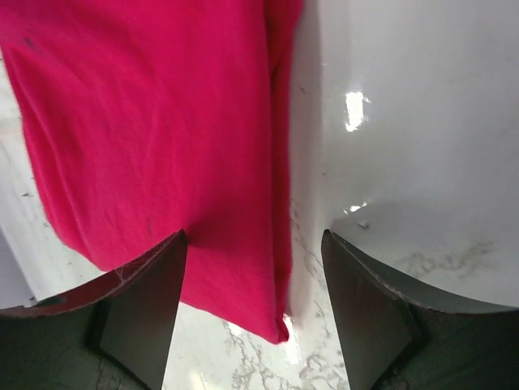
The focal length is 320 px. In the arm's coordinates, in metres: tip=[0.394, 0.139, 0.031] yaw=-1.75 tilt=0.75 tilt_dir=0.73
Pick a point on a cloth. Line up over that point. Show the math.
Cloth: pixel (154, 101)
Where the gripper would land: (254, 239)
Gap right in the image ≈ -0.057 m
Gap up in the image ≈ 0.059 m
Image right, in the arm's axes = (cos(yaw), sin(yaw)) = (cos(-1.75), sin(-1.75)) = (-0.178, -0.984)
Image up, in the arm's axes = (-sin(yaw), cos(yaw)) = (0.984, -0.178)
Move = gap right * image right + gap up * image up = -0.057 * (-0.178, -0.984) + 0.059 * (0.984, -0.178) = (0.068, 0.046) m
Target = tip + move = (0.394, 0.139) + (0.068, 0.046) = (0.462, 0.185) m
Length of the move = sqrt(0.068^2 + 0.046^2) = 0.082 m
Lined up before the move (within 0.02 m)? 0.082 >= 0.02, so no
